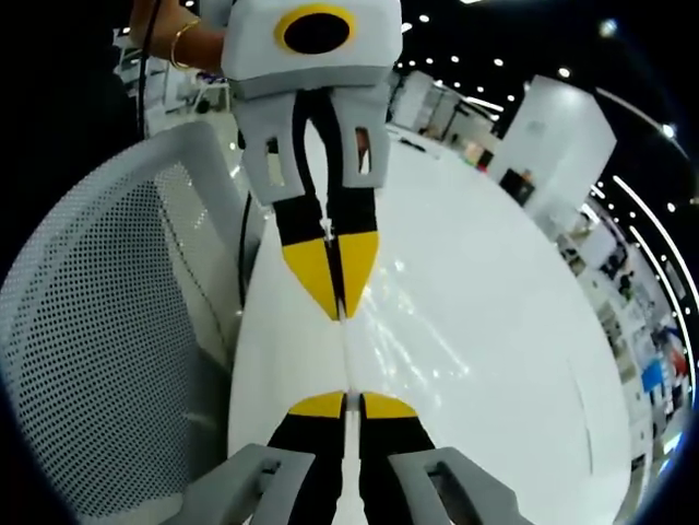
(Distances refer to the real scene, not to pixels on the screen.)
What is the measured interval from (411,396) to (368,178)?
18.8 centimetres

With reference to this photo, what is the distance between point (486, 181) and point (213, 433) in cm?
148.2

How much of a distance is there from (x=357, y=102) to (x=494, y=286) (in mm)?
388

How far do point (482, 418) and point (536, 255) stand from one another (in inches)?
26.00

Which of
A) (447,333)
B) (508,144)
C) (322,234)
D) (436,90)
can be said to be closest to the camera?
(322,234)

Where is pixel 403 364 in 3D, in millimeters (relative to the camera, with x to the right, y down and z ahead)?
(52, 85, 214)

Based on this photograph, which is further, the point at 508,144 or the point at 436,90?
the point at 436,90

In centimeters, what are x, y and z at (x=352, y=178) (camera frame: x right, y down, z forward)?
(0.1, -4.7, 10.1)

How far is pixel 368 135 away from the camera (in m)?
0.093

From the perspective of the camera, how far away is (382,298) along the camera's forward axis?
263 millimetres

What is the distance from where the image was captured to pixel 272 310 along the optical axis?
21.2 cm

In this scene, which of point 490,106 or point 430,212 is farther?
point 490,106

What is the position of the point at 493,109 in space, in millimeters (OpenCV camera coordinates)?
(3272, -3886, 3481)

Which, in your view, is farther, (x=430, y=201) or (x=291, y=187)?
(x=430, y=201)

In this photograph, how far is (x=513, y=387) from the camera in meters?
0.226

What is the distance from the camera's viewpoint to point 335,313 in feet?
0.431

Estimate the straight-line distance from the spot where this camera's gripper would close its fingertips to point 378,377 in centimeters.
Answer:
8.0

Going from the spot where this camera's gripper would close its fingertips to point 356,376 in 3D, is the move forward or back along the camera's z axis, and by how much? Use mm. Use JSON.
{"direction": "forward", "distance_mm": 65}

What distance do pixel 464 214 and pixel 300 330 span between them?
1.717ft

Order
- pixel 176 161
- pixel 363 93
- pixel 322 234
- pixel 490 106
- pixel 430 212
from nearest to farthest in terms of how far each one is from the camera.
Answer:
pixel 363 93 < pixel 322 234 < pixel 176 161 < pixel 430 212 < pixel 490 106

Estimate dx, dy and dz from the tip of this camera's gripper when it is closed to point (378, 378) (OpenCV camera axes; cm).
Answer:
(1.4, 3.6, 7.0)

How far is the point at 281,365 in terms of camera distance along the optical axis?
0.180m

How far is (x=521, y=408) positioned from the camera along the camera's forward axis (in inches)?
8.12

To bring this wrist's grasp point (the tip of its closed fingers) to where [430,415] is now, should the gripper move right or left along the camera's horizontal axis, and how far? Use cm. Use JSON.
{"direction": "right", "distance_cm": 6.5}

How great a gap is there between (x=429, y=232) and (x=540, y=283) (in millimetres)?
363

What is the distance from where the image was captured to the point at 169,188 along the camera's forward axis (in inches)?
5.77

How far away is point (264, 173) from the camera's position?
9.3cm
